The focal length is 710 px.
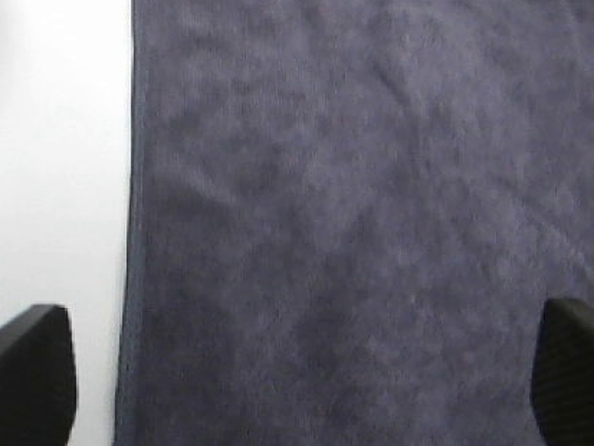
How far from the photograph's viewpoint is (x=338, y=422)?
0.275 meters

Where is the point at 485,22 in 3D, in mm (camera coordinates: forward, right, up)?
(382, 103, 110)

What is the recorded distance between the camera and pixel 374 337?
0.957ft

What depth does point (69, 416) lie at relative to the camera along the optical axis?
0.394 ft

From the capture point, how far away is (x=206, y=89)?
315mm

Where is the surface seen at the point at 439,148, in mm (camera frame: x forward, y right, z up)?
(339, 69, 36)

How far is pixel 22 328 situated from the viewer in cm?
10.7

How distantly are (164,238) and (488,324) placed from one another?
14.1 cm

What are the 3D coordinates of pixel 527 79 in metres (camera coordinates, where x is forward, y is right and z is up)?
(0.374, 0.123, 0.076)

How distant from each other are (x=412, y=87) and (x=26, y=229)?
7.51 inches

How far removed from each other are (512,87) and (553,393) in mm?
281

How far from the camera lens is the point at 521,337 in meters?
0.310

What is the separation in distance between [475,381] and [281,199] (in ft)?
0.359

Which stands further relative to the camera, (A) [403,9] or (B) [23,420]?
(A) [403,9]

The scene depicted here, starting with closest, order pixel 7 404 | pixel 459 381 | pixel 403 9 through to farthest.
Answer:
1. pixel 7 404
2. pixel 459 381
3. pixel 403 9

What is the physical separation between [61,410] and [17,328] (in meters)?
0.017

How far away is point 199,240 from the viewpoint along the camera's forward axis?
0.943 feet

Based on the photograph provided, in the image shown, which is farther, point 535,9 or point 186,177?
point 535,9

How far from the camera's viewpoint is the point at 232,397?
0.268 m

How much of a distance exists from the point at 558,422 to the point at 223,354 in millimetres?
173

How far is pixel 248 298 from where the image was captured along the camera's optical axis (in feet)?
0.930

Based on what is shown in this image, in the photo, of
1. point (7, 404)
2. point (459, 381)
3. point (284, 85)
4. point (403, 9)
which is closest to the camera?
point (7, 404)

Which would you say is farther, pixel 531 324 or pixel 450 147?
pixel 450 147
